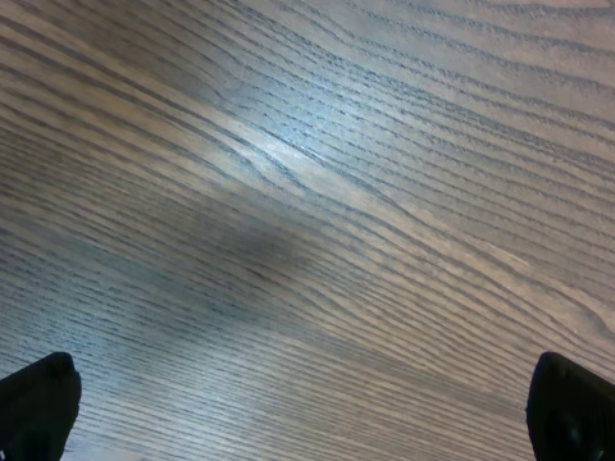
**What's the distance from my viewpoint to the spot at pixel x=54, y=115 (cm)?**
15.0 centimetres

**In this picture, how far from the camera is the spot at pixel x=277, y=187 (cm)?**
17.7 centimetres

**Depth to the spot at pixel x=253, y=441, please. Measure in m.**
0.206 metres

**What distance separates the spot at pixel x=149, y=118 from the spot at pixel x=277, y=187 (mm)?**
58 millimetres

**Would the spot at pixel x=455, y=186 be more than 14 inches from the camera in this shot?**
No

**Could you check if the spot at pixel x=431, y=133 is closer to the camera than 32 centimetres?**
Yes

